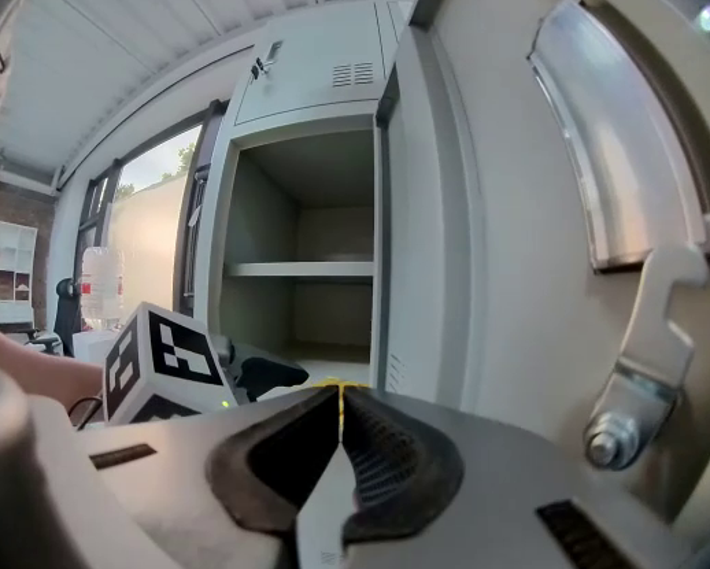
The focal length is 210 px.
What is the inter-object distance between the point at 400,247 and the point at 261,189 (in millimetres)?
348

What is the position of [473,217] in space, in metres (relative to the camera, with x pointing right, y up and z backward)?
(0.062, 0.035, -0.098)

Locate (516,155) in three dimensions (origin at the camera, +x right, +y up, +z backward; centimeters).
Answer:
(6.8, 5.3, -6.5)

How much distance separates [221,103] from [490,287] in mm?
2107

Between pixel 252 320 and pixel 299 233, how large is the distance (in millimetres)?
363

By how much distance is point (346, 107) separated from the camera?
24.6 centimetres

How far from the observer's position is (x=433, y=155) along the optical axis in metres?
0.11

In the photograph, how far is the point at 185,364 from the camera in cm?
9.8

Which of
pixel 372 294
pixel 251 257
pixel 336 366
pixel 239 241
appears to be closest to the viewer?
pixel 239 241

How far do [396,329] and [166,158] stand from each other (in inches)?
90.59

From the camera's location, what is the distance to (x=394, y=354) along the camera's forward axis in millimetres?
209

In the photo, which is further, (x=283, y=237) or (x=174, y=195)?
(x=174, y=195)

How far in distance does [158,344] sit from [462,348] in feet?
0.55

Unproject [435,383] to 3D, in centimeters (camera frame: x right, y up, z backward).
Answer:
(4.4, -5.3, -10.3)

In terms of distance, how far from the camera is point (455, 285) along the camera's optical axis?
100 millimetres

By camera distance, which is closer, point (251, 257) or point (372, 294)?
point (251, 257)

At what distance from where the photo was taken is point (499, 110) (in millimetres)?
68

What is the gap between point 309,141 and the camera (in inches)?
12.08

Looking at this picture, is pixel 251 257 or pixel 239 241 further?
pixel 251 257

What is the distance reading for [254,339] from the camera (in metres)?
0.39

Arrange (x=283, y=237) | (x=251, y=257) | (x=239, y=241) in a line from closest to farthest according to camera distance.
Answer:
(x=239, y=241)
(x=251, y=257)
(x=283, y=237)

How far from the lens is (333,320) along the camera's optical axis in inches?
25.34
